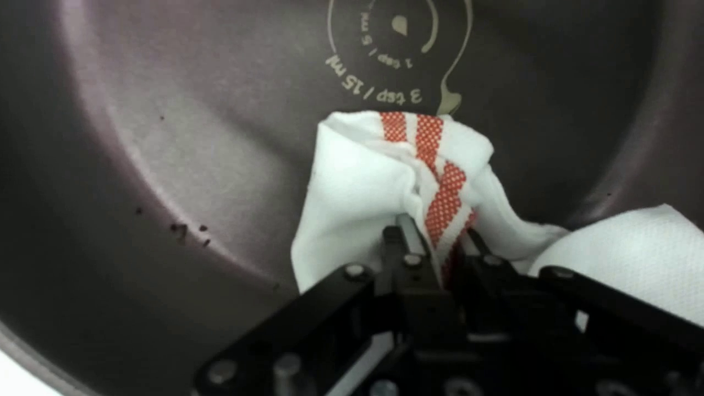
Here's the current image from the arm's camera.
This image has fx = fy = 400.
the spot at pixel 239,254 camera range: 17 cm
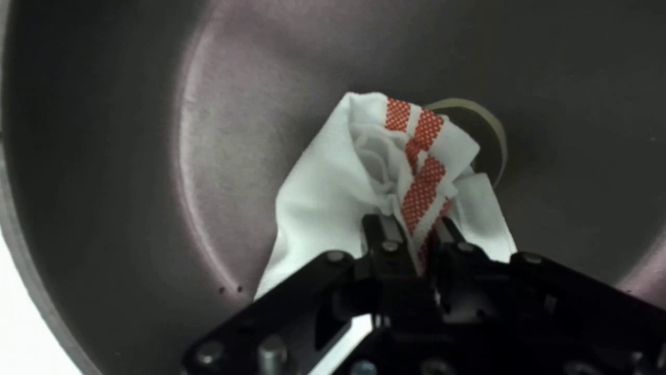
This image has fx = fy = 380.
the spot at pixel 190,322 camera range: 19 cm
